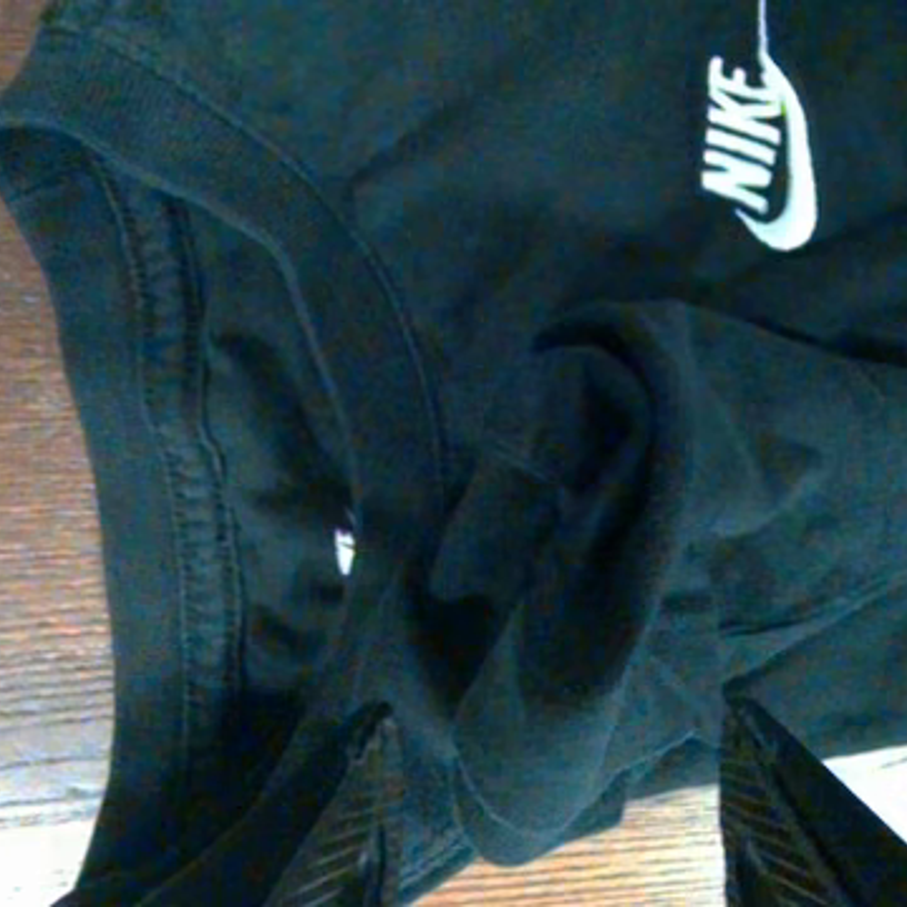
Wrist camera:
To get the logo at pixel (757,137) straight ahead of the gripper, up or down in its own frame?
up
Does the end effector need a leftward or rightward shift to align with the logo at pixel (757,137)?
right
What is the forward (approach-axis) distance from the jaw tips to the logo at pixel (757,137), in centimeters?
10.4 cm
